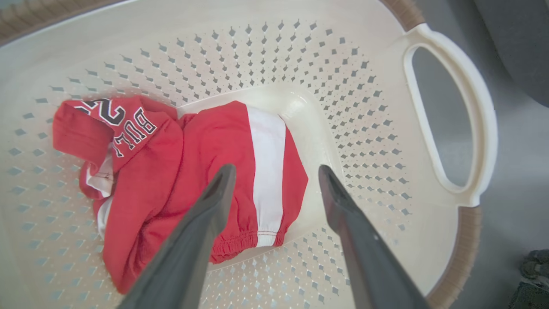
Q1. Which of the clothing near (206, 146) and point (438, 66) is at the greater distance from the camera?
A1. point (438, 66)

Q2. Depth estimate for point (161, 109), please. Use inches. Round it.
A2. about 8 in

Q3. Point (438, 18) — depth? Use inches. Round it.
A3. about 12 in

Q4. need distance point (438, 18) to point (161, 109)
Use inches. Round it.
A4. about 16 in

Q5. how far away is point (128, 204) from the clothing near (206, 146)
Use inches. Round it.
A5. about 3 in

Q6. Between point (91, 227) and point (300, 282), what's the distance? Use inches. Round it.
A6. about 8 in

Q7. Does the camera see point (426, 234) at a greater distance than point (300, 282)? Yes or no?
A7. no

